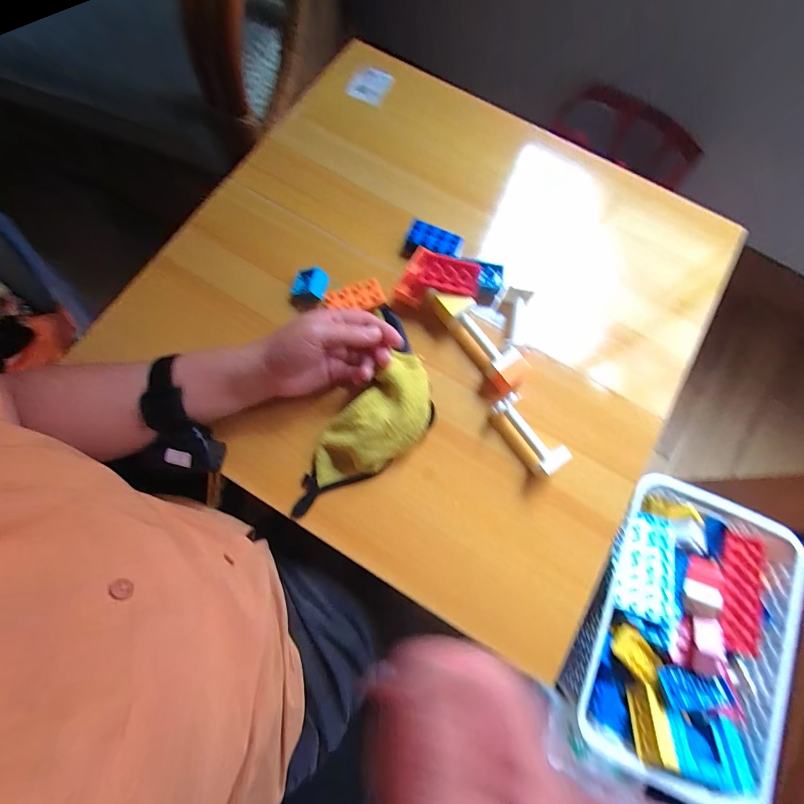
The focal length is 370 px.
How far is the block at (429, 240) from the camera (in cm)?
43.3
